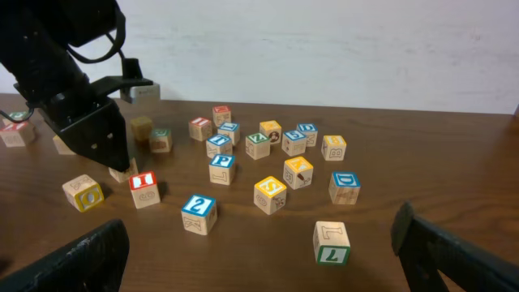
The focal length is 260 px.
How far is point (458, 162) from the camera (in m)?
0.417
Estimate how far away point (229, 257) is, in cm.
26.9
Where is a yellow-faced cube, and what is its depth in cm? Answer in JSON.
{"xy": [82, 189], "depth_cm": 31.1}
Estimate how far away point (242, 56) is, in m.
0.555
